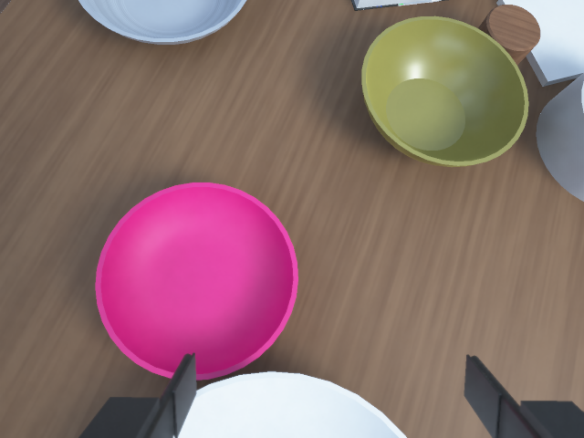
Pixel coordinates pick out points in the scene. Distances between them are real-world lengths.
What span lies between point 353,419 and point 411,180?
6.58 inches

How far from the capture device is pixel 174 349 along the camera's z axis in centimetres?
25.2

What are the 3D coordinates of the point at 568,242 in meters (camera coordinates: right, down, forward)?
(0.200, 0.017, 0.313)

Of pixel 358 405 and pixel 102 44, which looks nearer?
pixel 358 405

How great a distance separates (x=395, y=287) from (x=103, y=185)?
8.14 inches

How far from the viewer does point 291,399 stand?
240 mm

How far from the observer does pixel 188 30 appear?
0.327 meters

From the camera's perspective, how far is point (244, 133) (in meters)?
0.312

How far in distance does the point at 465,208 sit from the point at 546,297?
0.081 m

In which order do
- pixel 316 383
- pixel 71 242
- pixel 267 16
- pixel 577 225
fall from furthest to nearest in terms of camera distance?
1. pixel 267 16
2. pixel 577 225
3. pixel 71 242
4. pixel 316 383

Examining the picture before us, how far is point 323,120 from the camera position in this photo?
0.322 meters

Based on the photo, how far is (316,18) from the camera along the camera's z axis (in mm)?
350

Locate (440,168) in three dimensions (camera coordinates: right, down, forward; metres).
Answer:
(0.110, -0.037, 0.320)

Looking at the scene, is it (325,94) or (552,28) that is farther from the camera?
(552,28)

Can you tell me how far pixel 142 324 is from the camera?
256 millimetres

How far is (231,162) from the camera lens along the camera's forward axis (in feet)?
0.997

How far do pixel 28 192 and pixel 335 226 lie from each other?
8.01 inches
